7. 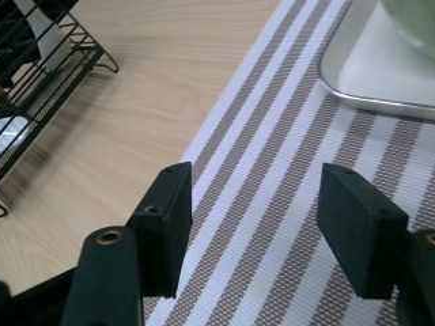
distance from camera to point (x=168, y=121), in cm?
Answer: 25.3
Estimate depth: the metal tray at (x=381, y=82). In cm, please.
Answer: 16.9
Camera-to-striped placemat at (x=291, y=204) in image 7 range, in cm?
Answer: 16.2
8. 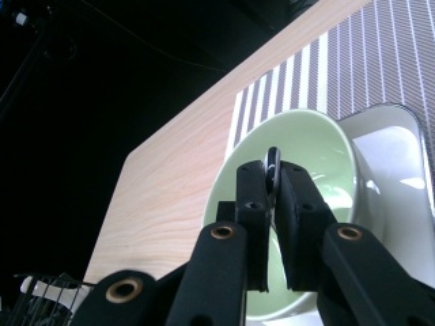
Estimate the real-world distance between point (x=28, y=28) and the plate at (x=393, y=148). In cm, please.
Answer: 152.8
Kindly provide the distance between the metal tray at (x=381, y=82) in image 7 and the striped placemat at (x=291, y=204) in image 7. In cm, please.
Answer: 8.9
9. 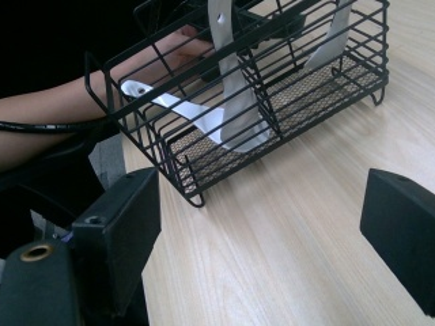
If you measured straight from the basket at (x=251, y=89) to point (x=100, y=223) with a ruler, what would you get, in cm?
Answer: 17.0
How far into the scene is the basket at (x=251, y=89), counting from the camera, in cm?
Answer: 21.4
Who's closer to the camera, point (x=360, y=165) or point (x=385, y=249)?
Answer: point (x=385, y=249)
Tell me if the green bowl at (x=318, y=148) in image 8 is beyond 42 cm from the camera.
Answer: No.
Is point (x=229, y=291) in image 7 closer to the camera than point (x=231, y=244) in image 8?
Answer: No.
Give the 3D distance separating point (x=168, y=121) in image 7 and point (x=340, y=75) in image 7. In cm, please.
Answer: 14.0
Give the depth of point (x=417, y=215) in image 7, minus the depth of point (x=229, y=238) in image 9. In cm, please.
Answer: -12.0
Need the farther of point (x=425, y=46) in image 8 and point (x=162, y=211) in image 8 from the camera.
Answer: point (x=162, y=211) in image 8
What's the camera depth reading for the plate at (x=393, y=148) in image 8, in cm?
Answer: 18.3
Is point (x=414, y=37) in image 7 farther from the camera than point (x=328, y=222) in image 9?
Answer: No.
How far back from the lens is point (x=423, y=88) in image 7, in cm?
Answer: 15.4
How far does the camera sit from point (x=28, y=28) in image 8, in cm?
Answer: 128.4
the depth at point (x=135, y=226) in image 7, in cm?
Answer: 7.2
